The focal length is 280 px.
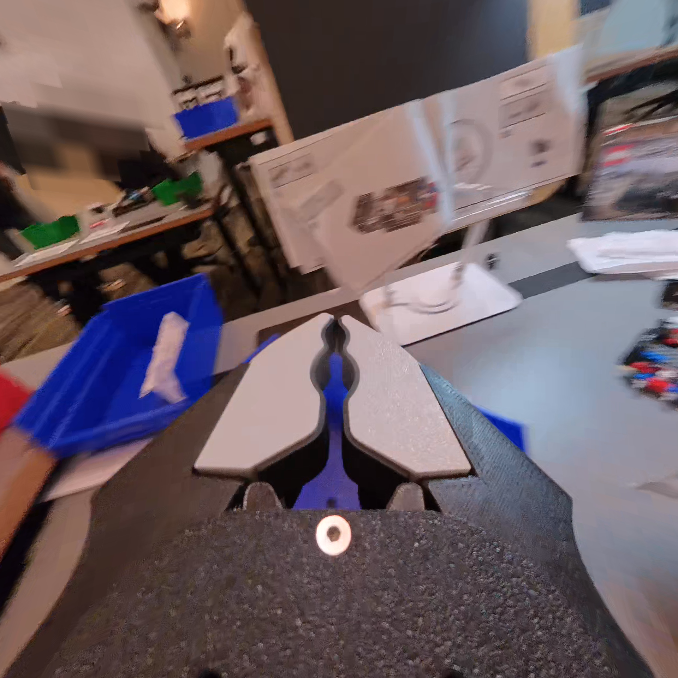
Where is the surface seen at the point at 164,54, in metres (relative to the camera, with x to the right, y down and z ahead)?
(-2.127, -3.462, 3.458)

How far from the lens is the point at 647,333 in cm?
35.1

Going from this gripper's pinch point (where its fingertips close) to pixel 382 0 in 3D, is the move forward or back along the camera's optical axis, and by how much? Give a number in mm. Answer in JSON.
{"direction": "forward", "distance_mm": 130}

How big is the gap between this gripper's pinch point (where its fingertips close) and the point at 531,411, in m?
0.30

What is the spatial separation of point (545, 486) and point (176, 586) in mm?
72

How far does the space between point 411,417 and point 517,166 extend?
1.337 ft

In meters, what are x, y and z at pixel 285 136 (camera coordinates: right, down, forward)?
(-0.057, -0.218, 0.306)

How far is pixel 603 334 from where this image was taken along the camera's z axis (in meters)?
0.37

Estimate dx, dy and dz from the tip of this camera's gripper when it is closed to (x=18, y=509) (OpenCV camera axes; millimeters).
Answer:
(-378, 211, 192)

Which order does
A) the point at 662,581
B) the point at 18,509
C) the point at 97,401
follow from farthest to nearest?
the point at 97,401 → the point at 18,509 → the point at 662,581

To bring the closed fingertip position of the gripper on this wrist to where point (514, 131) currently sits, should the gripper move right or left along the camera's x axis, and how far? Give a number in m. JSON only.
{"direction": "right", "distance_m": 0.206}

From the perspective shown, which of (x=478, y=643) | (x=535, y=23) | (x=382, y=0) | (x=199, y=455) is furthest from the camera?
(x=535, y=23)

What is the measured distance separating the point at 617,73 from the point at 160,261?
2908mm

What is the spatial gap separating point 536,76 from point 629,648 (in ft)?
1.52

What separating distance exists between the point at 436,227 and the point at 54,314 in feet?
12.48

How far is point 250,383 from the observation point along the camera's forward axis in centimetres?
8.6

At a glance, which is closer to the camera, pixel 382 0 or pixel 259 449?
pixel 259 449

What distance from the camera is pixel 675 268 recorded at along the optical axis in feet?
1.33

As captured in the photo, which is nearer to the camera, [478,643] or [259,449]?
[478,643]

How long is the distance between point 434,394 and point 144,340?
27.27 inches

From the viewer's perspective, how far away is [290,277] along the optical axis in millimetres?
2187

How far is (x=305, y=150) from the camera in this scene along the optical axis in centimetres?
30.6

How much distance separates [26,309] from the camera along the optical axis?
10.116 feet

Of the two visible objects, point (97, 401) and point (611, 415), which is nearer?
point (611, 415)

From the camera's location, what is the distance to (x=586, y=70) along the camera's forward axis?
1471 millimetres

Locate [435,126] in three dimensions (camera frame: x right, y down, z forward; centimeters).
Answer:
(10.7, -23.6, 31.5)

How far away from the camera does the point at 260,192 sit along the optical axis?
321 mm
